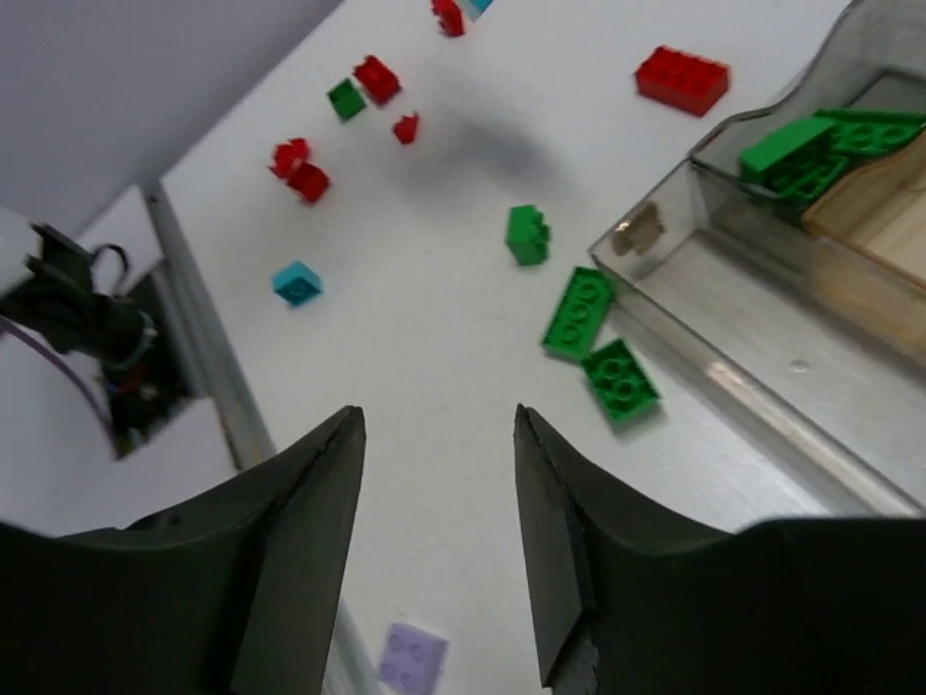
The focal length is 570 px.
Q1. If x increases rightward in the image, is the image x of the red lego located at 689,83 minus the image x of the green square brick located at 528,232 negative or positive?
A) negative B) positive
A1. B

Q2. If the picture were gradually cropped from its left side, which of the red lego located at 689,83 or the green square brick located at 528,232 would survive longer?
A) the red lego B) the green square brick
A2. A

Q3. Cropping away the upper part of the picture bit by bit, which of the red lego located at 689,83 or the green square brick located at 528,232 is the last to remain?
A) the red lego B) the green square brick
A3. B

